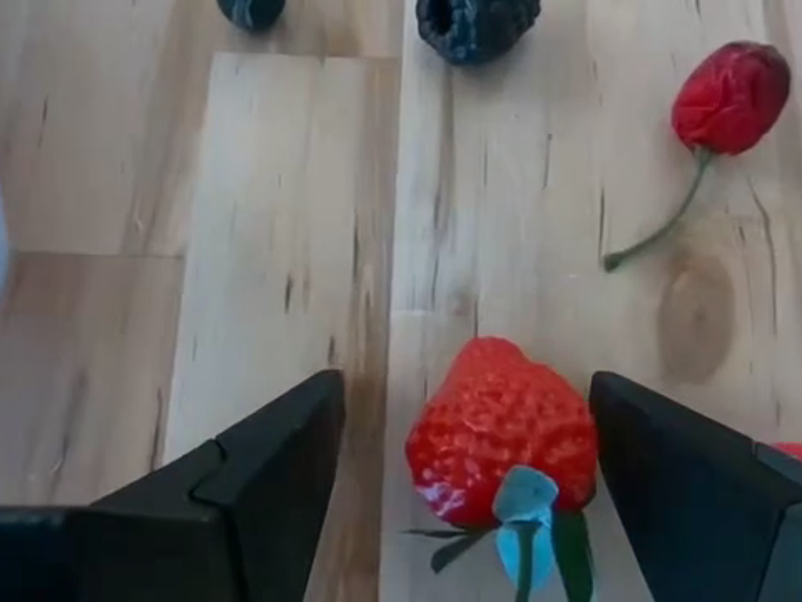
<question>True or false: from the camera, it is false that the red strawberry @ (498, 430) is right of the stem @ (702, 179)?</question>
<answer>True</answer>
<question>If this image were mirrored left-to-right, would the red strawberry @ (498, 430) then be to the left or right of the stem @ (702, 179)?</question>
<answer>Right</answer>
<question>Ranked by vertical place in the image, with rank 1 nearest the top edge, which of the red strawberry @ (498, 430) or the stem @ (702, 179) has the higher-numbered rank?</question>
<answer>The red strawberry</answer>
